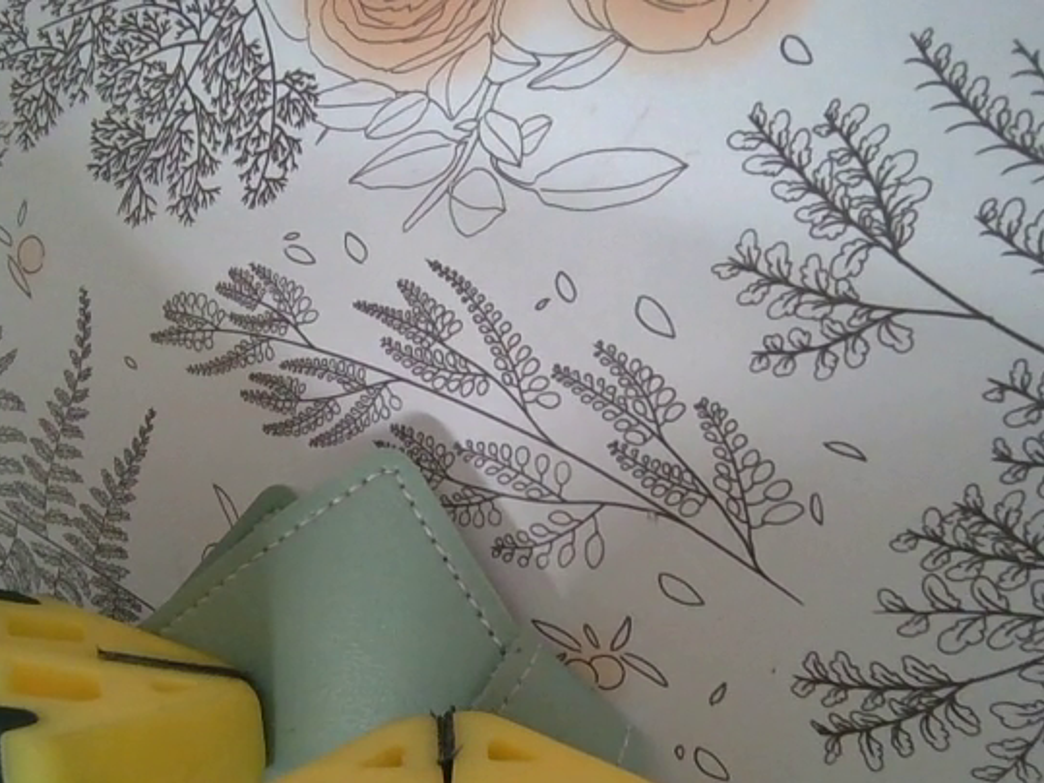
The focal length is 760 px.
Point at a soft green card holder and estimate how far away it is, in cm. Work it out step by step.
Position in the image: (347, 595)
Opposite edges: (277, 773), (494, 592)
Apparent size = √((494 − 277)² + (773 − 592)²) = 283 px
Physical size ≈ 4.2 cm
Distance from the camera = focal length × physical size / apparent size = 760 × 4.2 / 283 = 11.3 cm
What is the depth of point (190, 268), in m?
0.132
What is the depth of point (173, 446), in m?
0.134
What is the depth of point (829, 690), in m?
0.095
